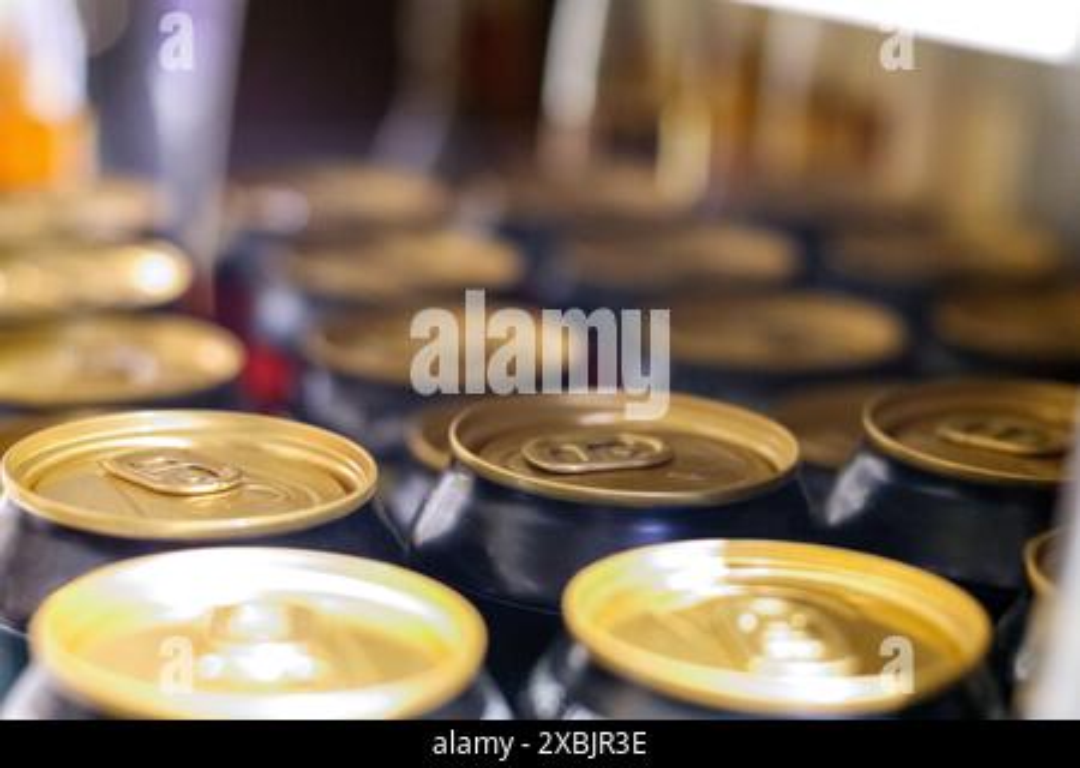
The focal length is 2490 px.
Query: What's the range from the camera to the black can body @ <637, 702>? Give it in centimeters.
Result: 29.8 cm
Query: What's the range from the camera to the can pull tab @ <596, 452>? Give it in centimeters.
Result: 37.4 cm
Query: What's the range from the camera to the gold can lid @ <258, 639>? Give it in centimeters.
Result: 30.9 cm
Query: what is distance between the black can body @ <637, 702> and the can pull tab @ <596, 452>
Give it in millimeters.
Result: 81 mm
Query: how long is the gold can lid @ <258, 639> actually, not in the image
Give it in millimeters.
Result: 56 mm
